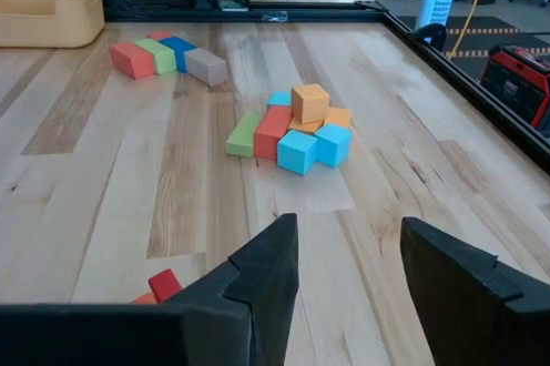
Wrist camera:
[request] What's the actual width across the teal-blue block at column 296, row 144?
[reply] 3.9 centimeters
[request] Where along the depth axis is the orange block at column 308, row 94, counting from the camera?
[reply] 36.4 centimeters
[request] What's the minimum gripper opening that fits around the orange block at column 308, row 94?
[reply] 3.9 centimeters
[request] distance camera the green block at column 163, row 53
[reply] 49.6 centimeters
